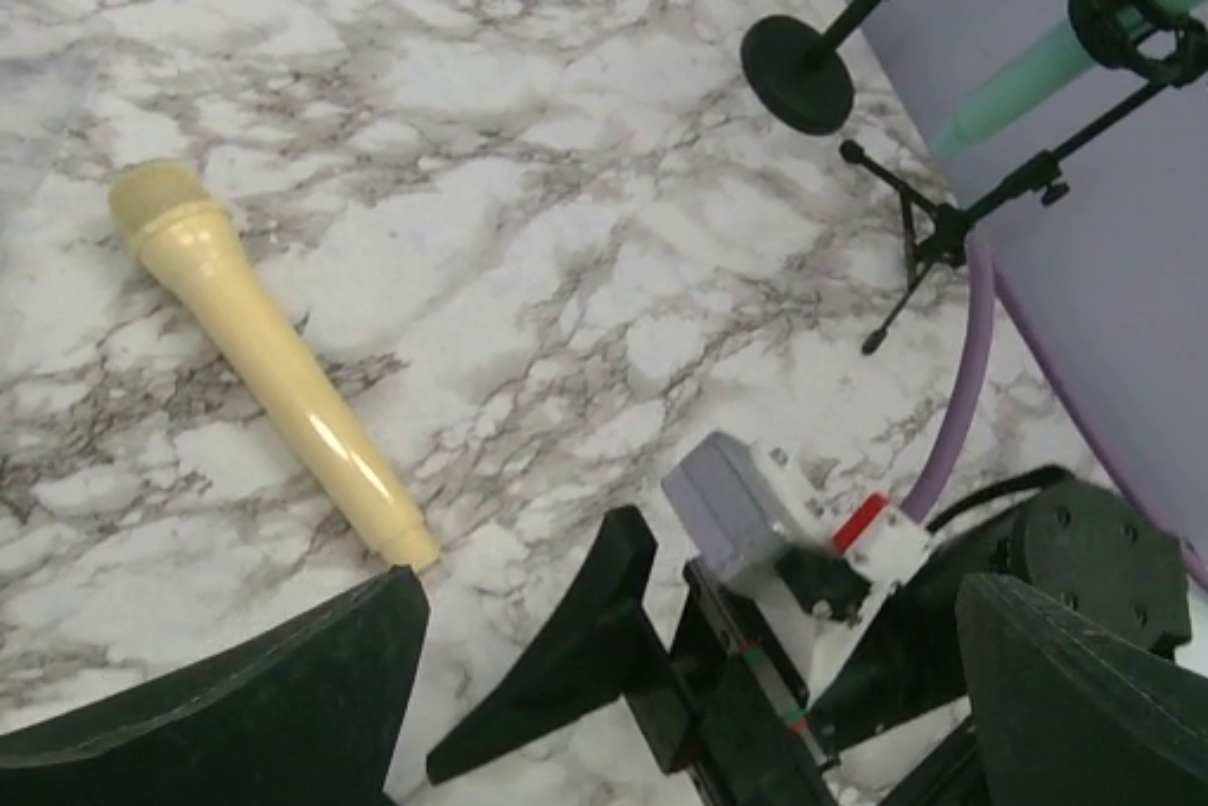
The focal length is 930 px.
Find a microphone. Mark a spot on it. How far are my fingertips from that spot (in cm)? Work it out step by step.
Where the fingertips would meet: at (696, 598), depth ≈ 14.9 cm
Microphone: at (174, 226), depth ≈ 43.2 cm
Forward = object depth − fingertip depth = 43.2 − 14.9 = 28.3 cm
Right of the fingertips ≈ -25.8 cm
Down from the fingertips ≈ -13.8 cm
Distance = √(forward² + right² + down²) = √(28.3² + (-25.8)² + (-13.8)²) = 40.7 cm
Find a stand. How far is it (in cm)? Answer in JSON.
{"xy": [794, 72], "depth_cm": 77.2}
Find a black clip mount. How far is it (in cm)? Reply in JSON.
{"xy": [1112, 36], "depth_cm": 50.7}
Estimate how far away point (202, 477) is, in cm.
44.8
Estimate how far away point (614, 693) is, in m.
0.36
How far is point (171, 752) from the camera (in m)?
0.08
